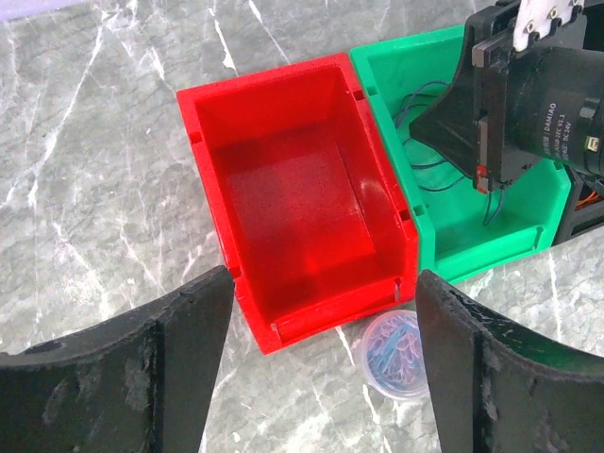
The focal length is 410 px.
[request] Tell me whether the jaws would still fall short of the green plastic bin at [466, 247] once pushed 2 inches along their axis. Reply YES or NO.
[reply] YES
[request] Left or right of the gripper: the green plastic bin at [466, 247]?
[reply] The green plastic bin at [466, 247]? right.
